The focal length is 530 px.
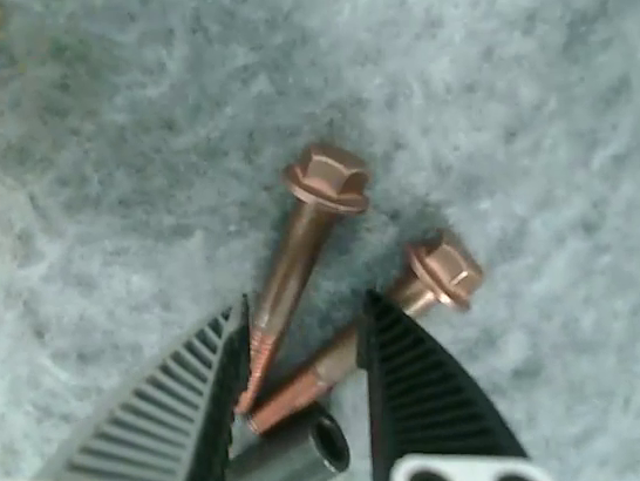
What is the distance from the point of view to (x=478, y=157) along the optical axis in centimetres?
12.4

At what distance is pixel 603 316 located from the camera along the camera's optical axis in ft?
0.45

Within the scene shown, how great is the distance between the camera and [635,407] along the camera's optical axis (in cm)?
14.6

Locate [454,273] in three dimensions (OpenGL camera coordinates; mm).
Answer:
(31, -8, -122)

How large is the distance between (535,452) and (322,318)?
0.243 feet

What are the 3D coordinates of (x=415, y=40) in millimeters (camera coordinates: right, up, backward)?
(20, 43, -116)

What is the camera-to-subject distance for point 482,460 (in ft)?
0.25

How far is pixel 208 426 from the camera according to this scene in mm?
92

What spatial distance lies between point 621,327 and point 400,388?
7.6 centimetres

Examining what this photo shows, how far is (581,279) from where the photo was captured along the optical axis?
13.3 cm

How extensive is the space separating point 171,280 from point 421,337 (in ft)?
0.22

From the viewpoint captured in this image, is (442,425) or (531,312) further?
(531,312)

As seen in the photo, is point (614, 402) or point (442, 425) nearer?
point (442, 425)

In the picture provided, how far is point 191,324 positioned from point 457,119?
0.09 metres

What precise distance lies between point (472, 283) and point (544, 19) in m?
0.06

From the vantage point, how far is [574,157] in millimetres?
123

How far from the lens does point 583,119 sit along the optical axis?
0.12 metres

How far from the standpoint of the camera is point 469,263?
0.12 m

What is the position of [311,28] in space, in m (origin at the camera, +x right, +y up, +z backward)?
(-0.002, 0.045, -0.116)

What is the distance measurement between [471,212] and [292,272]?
45 millimetres
